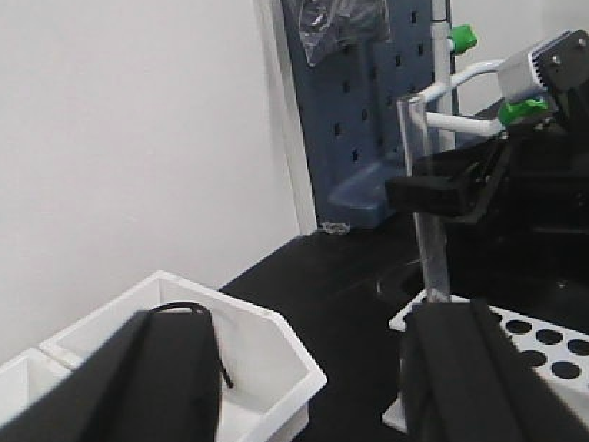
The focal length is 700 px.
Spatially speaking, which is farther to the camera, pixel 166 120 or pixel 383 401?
pixel 166 120

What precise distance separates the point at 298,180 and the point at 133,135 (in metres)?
0.294

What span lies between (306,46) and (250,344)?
0.387 meters

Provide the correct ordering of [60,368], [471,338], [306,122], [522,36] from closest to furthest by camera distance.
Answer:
[471,338] → [60,368] → [306,122] → [522,36]

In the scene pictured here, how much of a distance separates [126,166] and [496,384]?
76.1 cm

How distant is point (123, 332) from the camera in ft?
0.356

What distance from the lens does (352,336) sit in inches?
32.38

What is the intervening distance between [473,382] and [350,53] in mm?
975

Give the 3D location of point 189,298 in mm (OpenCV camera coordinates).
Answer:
(-110, 82, 762)

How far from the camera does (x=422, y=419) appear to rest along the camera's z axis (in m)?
0.096

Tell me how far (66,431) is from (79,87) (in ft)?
2.360

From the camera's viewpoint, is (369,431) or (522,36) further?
(522,36)

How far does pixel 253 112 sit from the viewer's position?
947mm

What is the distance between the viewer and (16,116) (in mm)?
706

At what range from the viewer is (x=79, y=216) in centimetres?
78.4

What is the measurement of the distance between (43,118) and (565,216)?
1.723 feet

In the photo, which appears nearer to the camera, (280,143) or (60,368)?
(60,368)

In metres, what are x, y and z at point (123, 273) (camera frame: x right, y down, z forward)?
(-0.200, 0.062, 0.846)

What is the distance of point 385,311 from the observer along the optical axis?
859 millimetres

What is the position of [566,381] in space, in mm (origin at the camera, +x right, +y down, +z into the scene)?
(218, 128, 570)

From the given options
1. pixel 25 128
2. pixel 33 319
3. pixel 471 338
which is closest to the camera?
pixel 471 338

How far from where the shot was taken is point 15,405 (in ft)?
2.257

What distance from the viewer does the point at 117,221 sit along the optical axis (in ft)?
2.699
